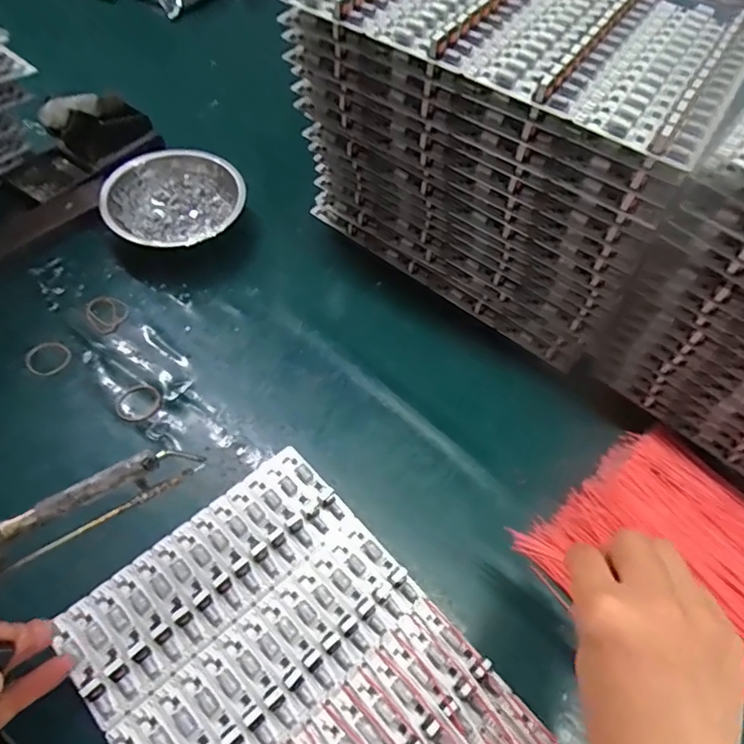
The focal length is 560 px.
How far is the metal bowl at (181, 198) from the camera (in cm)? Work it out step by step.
Edge pixels: (98, 198), (246, 198)
True size ≈ 14.3 cm
Apparent size = 246 − 98 = 148 px
Distance from the camera = focal length × true size ÷ apparent size = 560 × 14.3 ÷ 148 = 54.1 cm
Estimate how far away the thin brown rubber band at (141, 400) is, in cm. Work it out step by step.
Edge pixels: (114, 403), (162, 403)
True size ≈ 3.8 cm
Apparent size = 162 − 114 = 48 px
Distance from the camera = focal length × true size ÷ apparent size = 560 × 3.8 ÷ 48 = 44.3 cm
